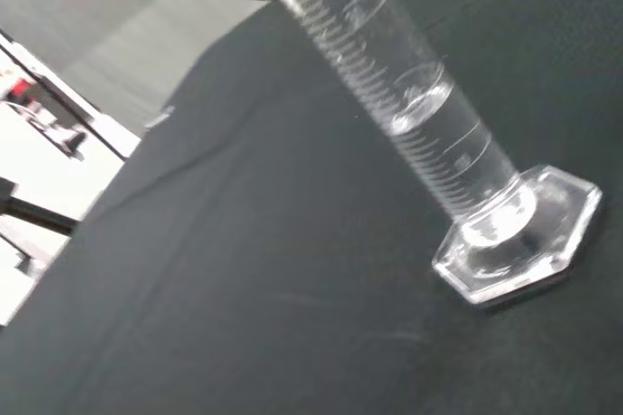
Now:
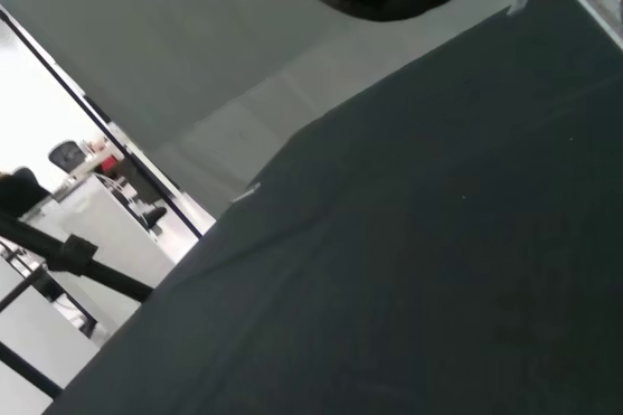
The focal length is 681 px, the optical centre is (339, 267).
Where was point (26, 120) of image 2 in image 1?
out of view
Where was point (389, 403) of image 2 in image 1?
[290, 308]
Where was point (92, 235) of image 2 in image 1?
[11, 167]
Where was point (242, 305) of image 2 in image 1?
[162, 232]
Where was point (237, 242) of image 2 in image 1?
[154, 169]
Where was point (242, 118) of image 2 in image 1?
[153, 31]
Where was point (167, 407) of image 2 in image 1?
[101, 332]
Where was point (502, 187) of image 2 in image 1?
hidden
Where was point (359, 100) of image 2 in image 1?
[263, 13]
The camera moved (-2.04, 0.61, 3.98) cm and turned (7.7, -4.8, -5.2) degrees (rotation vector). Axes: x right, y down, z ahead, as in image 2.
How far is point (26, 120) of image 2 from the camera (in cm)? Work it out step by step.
Same point in image 1: out of view, so can't triangulate
Depth by eye ≈ 622.4 cm
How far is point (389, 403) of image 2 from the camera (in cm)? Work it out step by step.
Same point in image 1: (290, 308)
Lens distortion: small
With the camera's turn undone = (290, 308) rotated by (-7.7, 4.8, 5.2) degrees = (339, 399)
Parallax in x = 339 − 389 = -50 px
Pixels from centre = 339 − 339 = 0 px
Depth = (focal length × move right − pixels from centre × move ahead) / parallax = (681 × (-2.04) − 0 × 3.98) / (-50) = (-1389.24 − 0) / (-50) = -1389.24 / (-50) = 27.8 cm
